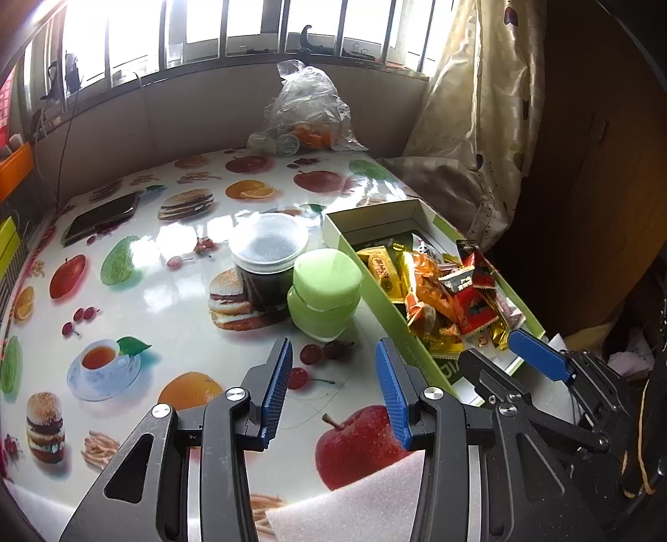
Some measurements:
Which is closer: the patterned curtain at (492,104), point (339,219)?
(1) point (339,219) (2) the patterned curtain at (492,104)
1
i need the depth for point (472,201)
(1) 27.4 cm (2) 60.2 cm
2
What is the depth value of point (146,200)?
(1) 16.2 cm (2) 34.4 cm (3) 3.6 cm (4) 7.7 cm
2
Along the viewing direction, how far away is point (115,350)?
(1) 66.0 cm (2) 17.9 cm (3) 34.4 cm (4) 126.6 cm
2
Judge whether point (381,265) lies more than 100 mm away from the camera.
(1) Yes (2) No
1
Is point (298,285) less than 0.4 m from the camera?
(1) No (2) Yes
2
